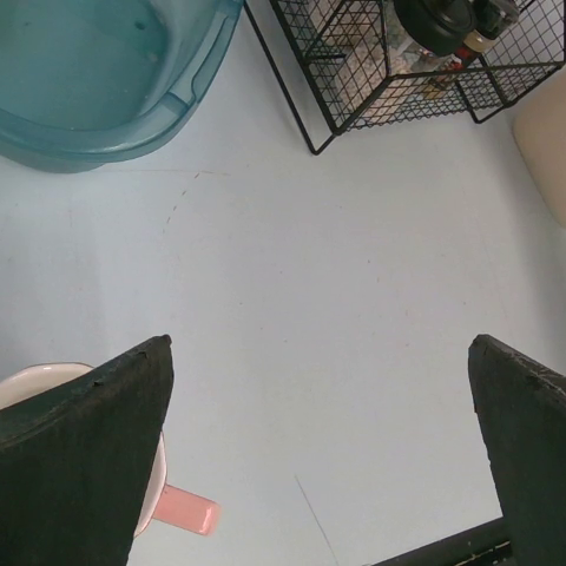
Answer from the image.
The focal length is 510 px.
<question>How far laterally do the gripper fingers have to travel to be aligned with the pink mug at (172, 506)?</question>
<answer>For the pink mug at (172, 506): 66 mm to the left.</answer>
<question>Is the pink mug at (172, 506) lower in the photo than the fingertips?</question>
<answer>Yes.</answer>
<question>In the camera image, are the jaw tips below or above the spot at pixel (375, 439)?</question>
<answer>The jaw tips appear above the spot at pixel (375, 439) in the camera image.</answer>
